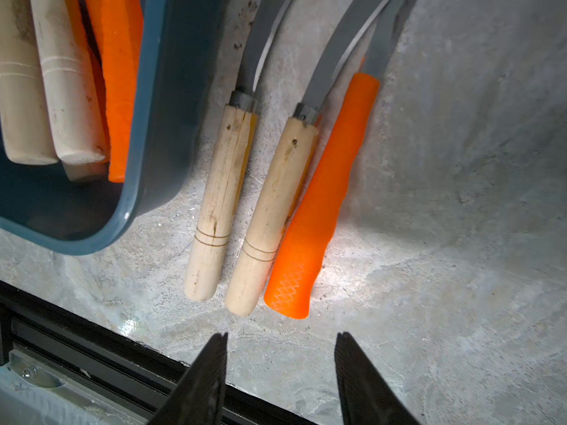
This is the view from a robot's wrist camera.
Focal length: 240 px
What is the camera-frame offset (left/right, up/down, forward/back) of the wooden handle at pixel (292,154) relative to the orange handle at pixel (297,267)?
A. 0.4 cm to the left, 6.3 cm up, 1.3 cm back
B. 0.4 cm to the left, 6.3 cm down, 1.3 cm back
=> A
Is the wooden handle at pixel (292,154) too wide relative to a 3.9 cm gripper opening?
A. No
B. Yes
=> A
